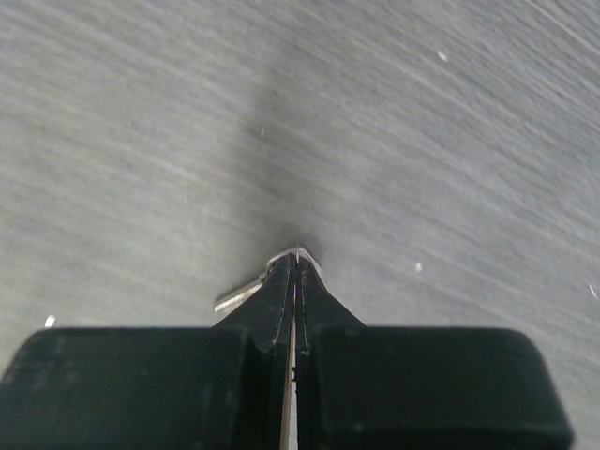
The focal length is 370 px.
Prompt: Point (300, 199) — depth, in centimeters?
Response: 15.9 cm

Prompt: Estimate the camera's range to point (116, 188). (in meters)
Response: 0.151 m

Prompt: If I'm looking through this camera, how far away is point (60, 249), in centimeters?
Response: 15.7 cm

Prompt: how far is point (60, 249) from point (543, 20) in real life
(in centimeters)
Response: 22.0 cm

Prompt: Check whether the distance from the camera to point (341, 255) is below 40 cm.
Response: yes

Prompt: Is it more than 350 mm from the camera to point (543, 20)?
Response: no

